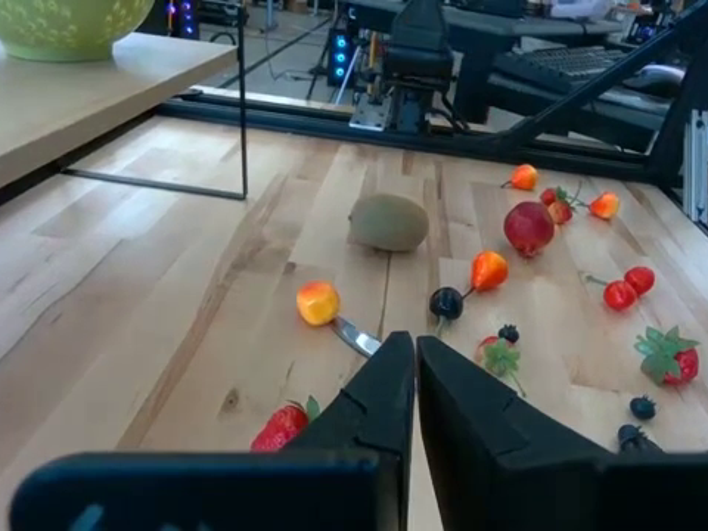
[request] To pan the camera from the brown-green kiwi-like ball at (388, 219) toward the strawberry at (670, 362), which way should it not turn, right or left?
[reply] left
[request] Which way does the strawberry at (670, 362) travel if it's shoved inward, toward the photo's middle, right or left?
[reply] left
[request] If the picture were reflected across its vertical centre line, is the brown-green kiwi-like ball at (388, 219) then to the right or left of the red apple-like ball at (530, 223)?
[reply] right
[request] If this photo were flipped top to bottom, which half would the red apple-like ball at (530, 223) appear in, left or right?
[reply] right
